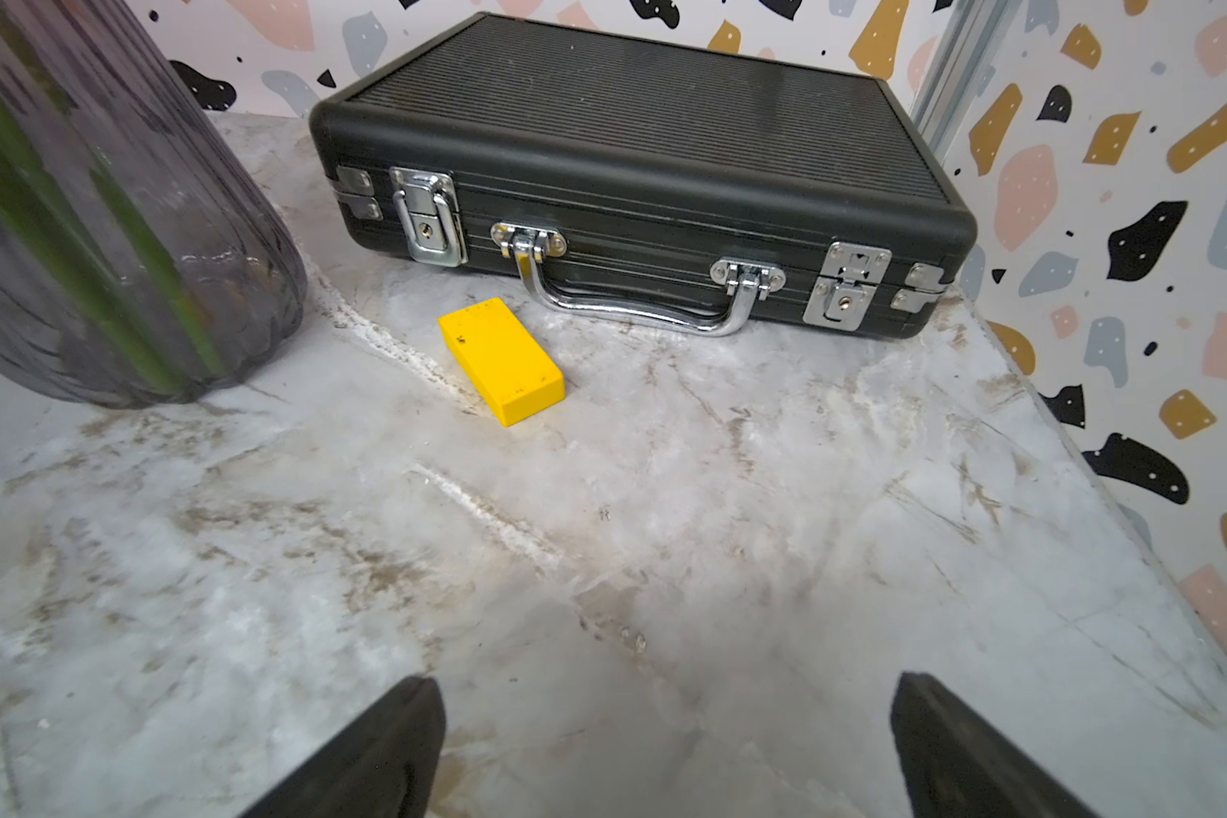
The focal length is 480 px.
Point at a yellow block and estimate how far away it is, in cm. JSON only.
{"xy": [516, 376], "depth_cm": 20.0}
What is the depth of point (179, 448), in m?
0.177
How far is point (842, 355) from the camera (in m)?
0.257
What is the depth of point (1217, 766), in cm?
15.6
